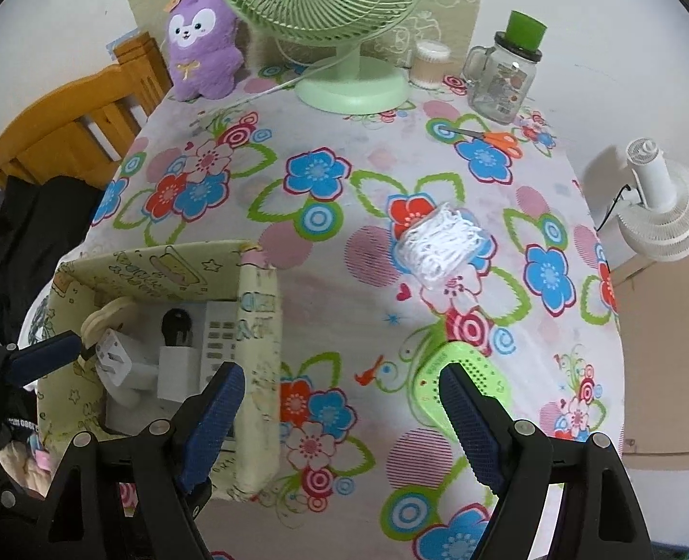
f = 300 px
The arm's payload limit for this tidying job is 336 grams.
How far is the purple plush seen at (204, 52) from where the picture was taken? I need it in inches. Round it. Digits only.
12
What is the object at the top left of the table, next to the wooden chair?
It is a purple plush toy with a white face.
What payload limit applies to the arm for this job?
336 grams
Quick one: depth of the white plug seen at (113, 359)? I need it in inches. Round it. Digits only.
7
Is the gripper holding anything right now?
No, the gripper's jaws are open and don't appear to be holding anything.
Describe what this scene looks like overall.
A table with a colorful floral cover holds an open pale yellow box with white plugs and a power strip inside, a bag of small white items and a green perforated object. Toward the back are a purple plush toy, a green fan, a small tub, orange-handled scissors and a glass jar with a green lid. A wooden chair stands on the left and a white fan is off to the right.
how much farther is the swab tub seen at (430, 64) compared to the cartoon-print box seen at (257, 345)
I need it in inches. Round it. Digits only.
8
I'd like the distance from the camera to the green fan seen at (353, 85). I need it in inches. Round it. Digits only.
14
